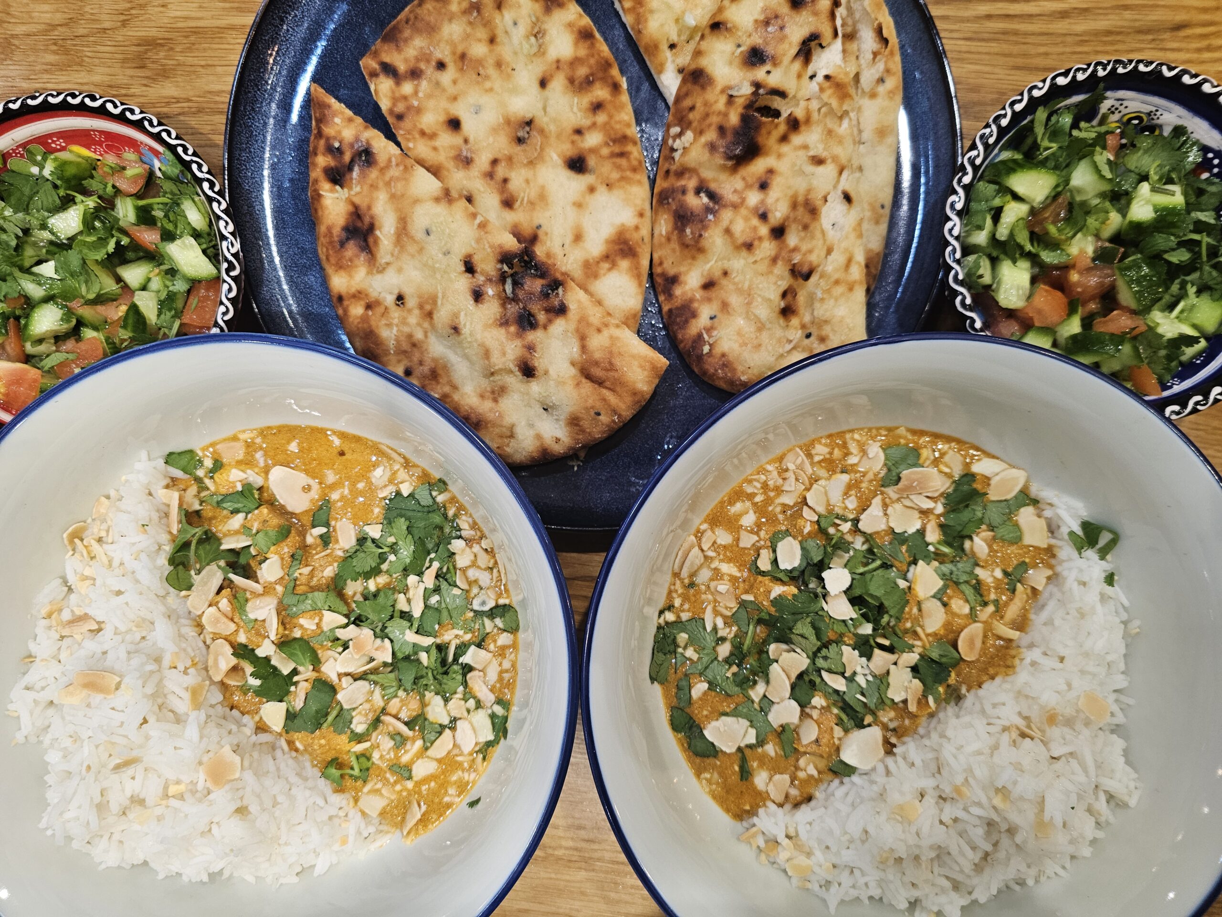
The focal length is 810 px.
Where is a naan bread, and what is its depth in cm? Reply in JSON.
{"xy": [467, 302], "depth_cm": 28.6}
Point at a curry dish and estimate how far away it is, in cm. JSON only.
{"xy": [350, 613], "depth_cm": 28.2}
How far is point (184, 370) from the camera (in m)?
0.25
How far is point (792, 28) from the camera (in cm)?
27.1
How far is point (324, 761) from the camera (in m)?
0.29
